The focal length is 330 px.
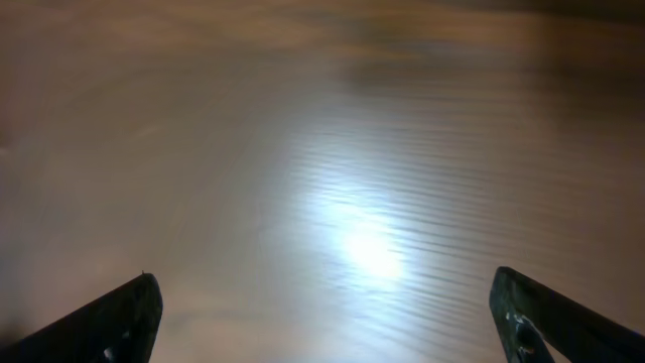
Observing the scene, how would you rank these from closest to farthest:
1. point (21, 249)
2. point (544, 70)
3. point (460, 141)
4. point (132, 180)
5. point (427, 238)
point (544, 70) < point (460, 141) < point (427, 238) < point (132, 180) < point (21, 249)

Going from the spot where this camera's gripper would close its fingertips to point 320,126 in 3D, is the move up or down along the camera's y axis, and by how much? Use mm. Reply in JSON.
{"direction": "up", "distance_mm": 62}

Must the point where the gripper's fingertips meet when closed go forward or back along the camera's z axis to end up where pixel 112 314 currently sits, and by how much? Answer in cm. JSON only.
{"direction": "back", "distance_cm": 2.0}

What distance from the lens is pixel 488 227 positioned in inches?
6.19

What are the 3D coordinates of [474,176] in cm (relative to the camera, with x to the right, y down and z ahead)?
(7.2, -0.1, 15.1)

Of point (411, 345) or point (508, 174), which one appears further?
point (411, 345)

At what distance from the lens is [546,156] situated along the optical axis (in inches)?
5.44

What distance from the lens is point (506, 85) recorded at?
0.439ft

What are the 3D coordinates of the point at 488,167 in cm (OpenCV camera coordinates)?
(7.7, -0.6, 14.8)

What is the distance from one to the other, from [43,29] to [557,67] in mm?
285

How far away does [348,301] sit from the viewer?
0.203 m

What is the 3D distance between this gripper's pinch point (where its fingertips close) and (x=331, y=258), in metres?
0.102

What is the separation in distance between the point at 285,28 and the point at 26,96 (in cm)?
21.1

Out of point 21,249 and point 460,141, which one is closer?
point 460,141

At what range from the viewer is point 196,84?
18.3 centimetres

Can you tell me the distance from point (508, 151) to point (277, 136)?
0.112 metres

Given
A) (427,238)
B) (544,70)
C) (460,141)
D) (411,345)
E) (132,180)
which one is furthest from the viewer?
(132,180)

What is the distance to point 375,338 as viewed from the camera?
0.676ft

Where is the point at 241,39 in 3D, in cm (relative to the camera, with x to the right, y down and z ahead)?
(-4.0, -7.1, 16.5)

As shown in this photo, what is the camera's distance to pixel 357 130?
0.162m

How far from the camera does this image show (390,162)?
16.2 centimetres

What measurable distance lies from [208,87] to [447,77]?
12.5 centimetres

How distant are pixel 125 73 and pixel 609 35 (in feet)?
0.778

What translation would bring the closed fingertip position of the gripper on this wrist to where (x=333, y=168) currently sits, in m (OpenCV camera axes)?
(0.007, -0.041, 0.079)

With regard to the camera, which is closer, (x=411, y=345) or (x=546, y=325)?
(x=546, y=325)

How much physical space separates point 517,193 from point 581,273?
49 mm

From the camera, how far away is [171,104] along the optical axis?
0.194 metres
